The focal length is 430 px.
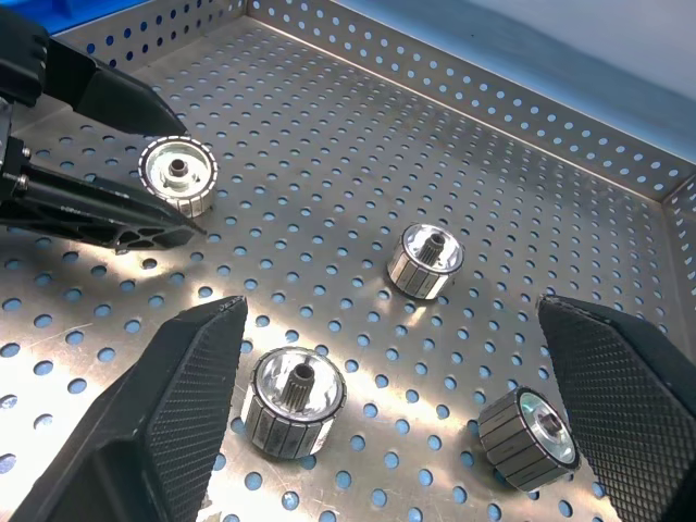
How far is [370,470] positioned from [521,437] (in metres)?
0.063

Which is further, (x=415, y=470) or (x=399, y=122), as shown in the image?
(x=399, y=122)

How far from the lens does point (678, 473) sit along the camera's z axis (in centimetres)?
6.1

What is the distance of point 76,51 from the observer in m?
0.201

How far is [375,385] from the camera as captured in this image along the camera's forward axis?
8.02 inches

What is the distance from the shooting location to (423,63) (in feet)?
1.263

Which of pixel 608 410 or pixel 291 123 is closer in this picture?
pixel 608 410

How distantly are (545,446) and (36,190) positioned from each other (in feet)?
0.708

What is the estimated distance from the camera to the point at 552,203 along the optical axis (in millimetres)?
349

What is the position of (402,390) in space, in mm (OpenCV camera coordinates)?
(28, 63, 207)

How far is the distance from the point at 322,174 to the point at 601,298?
21.1 centimetres

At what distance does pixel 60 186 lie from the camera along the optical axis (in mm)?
158

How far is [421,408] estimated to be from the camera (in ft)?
0.668

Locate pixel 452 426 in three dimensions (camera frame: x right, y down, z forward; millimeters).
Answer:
(52, 79, 202)

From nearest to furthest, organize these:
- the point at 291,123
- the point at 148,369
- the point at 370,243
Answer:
1. the point at 148,369
2. the point at 370,243
3. the point at 291,123

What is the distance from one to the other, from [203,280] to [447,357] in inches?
5.18

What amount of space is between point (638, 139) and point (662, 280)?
0.417ft

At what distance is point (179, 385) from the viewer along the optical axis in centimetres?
6.5

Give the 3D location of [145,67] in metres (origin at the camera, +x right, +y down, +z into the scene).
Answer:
(-0.147, -0.142, 0.312)

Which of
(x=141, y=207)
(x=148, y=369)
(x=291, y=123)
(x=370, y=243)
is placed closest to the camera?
(x=148, y=369)

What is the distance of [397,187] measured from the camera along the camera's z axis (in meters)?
0.308

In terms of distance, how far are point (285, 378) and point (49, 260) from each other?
0.127 metres

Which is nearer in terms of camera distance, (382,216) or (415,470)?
(415,470)
